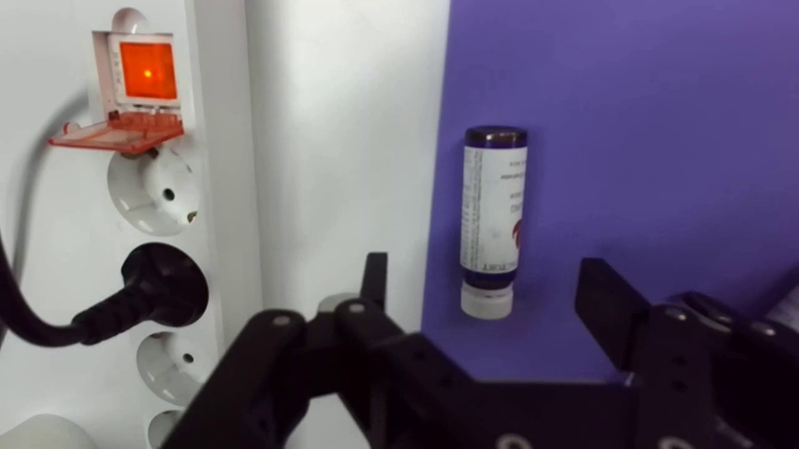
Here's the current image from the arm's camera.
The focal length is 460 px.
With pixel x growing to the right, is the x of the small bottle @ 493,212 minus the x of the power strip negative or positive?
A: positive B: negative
A: positive
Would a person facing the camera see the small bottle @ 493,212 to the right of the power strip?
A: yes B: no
B: no
